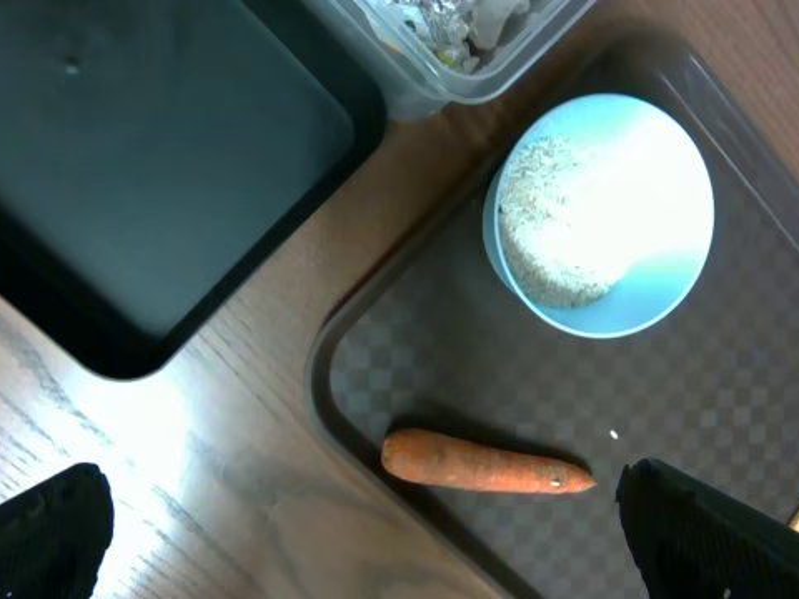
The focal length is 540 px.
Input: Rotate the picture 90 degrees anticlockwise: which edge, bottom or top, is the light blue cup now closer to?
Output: Top
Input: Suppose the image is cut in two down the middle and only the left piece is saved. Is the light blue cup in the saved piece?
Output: No
